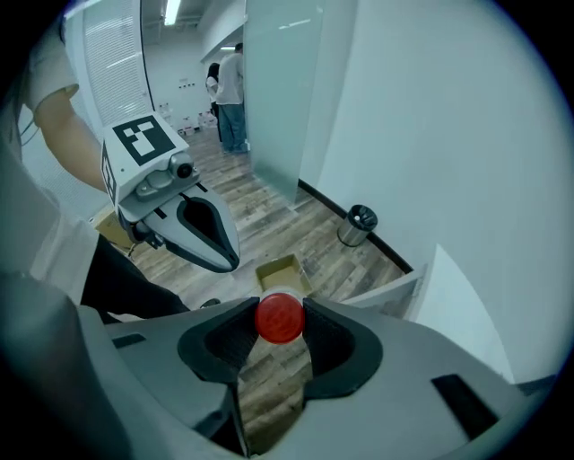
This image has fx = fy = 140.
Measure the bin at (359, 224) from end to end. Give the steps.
Physical span ≈ 37.7 cm
Edges: (344, 245), (369, 208)
Span in pixels = √((369 − 344)² + (245 − 208)²) = 45 px
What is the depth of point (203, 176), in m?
1.640
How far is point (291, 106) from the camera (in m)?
0.749
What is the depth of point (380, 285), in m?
0.949
